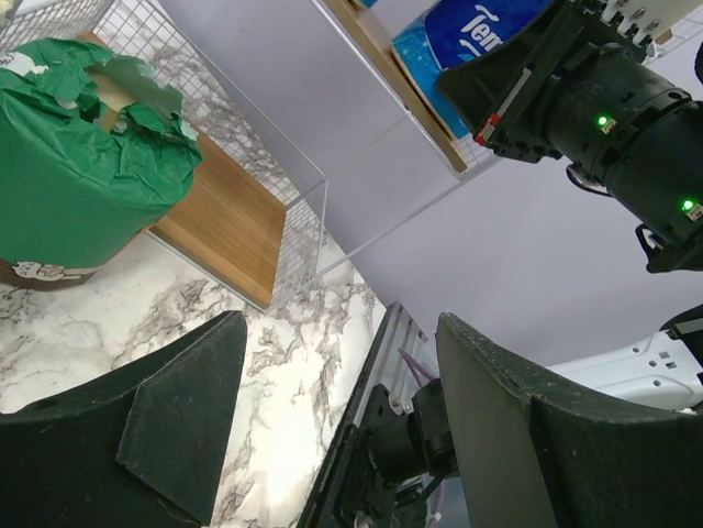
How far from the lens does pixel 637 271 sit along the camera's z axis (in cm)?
63.7

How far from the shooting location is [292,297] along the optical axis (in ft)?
1.701

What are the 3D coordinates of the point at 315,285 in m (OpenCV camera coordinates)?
(-0.052, 0.021, 0.576)

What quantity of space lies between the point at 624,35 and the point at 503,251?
0.457m

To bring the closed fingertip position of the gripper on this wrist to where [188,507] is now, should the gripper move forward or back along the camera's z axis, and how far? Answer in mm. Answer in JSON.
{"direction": "back", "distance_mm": 53}

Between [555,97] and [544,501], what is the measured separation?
22.9 centimetres

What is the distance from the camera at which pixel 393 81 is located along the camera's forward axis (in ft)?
1.032

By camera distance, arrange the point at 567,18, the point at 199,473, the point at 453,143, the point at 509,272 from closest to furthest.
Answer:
the point at 199,473 < the point at 567,18 < the point at 453,143 < the point at 509,272

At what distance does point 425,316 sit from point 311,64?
442 mm

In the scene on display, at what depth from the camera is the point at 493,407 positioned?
8.8cm

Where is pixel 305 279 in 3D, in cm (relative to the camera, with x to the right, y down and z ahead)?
(-6.3, 1.4, 56.4)

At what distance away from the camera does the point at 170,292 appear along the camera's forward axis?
376 millimetres

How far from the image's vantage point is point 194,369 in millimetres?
99

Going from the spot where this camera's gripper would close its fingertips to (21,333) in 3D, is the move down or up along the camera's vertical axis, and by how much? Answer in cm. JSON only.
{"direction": "down", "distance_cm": 2.1}

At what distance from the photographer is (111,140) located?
24.5 cm

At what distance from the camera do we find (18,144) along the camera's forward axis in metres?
0.210

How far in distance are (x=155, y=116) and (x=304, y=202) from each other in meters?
0.407

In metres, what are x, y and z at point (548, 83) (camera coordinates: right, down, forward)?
(0.106, -0.101, 0.232)

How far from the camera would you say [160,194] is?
0.851ft

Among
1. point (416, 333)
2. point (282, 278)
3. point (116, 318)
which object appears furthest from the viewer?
point (416, 333)

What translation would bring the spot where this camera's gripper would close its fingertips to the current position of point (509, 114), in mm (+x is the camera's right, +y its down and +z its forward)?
(96, -108, 99)

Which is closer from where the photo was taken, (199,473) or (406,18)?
(199,473)

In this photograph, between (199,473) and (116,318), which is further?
(116,318)

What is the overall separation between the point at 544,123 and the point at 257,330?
1.053 ft

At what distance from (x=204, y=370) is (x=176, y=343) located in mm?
11

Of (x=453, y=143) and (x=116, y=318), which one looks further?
(x=453, y=143)

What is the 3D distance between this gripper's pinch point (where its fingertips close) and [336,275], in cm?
49.2
